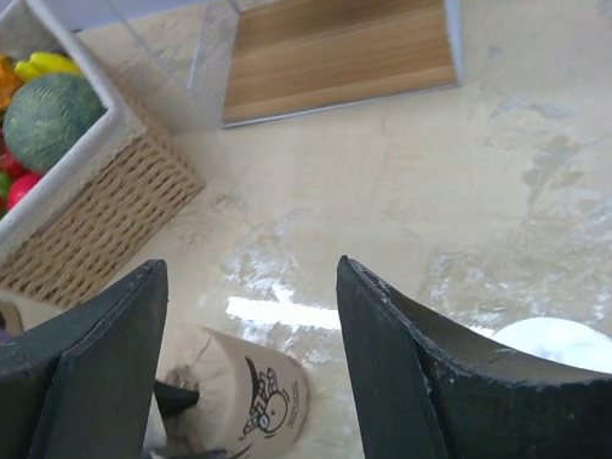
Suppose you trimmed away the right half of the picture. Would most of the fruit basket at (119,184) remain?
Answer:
yes
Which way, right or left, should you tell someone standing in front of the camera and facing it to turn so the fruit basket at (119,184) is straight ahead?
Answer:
right
